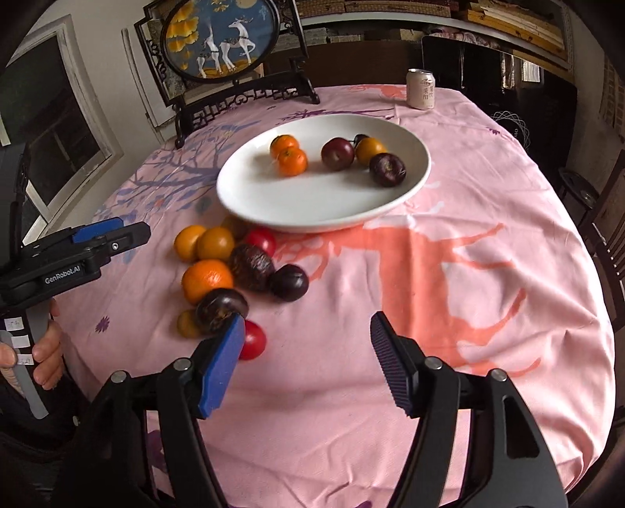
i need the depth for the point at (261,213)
about 0.248 metres

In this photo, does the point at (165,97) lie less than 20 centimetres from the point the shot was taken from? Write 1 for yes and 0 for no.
0

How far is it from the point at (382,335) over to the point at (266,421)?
about 0.096 metres

